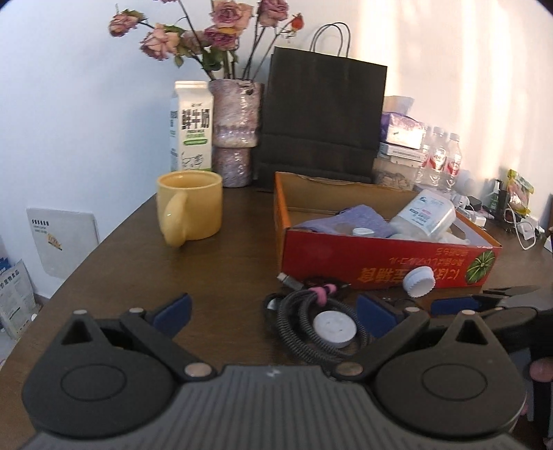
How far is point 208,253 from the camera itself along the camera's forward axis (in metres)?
0.33

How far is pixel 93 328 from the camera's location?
0.07 meters

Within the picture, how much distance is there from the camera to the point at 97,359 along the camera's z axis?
0.05 meters

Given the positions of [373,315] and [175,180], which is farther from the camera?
[175,180]

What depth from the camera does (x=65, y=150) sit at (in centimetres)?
62.1

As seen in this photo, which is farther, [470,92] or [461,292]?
[470,92]

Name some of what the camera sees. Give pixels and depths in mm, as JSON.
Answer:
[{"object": "yellow mug", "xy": [190, 208], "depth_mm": 323}, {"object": "black paper bag", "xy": [321, 122], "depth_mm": 514}, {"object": "milk carton", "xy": [191, 126], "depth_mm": 459}]

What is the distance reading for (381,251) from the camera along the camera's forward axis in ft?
0.84

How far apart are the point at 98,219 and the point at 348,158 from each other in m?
0.80

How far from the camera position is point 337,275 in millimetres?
271

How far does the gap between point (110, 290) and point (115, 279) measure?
0.02 metres

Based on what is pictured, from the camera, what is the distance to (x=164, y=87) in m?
0.56

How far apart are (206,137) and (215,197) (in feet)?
0.69

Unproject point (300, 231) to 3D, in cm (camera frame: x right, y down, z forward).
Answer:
(2.4, 0.1, 24.5)

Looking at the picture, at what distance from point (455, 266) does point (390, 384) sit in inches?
12.11

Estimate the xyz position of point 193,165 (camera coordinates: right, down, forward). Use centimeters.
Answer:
(-16.7, -13.3, 49.7)

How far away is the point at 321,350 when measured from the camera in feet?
0.57

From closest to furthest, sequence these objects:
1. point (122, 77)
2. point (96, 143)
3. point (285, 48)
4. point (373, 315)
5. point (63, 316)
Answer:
1. point (373, 315)
2. point (63, 316)
3. point (285, 48)
4. point (122, 77)
5. point (96, 143)
